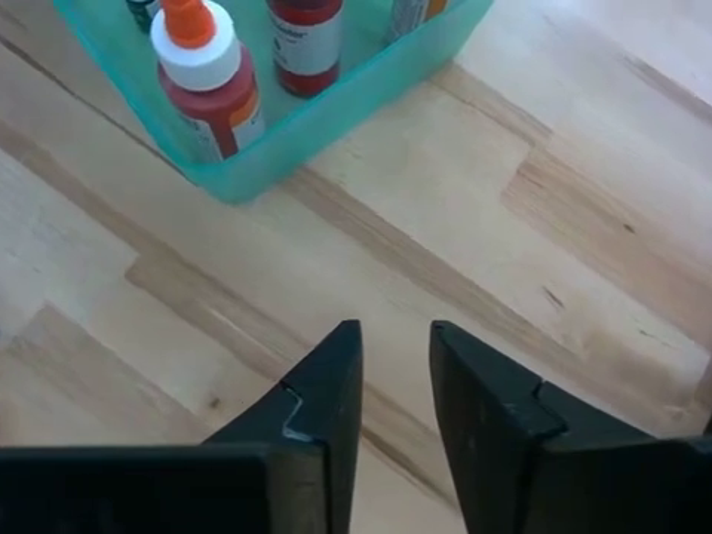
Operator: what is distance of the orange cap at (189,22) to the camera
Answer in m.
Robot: 0.148
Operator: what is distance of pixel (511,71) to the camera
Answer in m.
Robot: 0.274
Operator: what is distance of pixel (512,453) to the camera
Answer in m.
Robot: 0.069
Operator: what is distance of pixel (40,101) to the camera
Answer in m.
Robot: 0.250
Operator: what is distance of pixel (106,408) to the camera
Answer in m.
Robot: 0.222
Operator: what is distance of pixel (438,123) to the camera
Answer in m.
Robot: 0.264
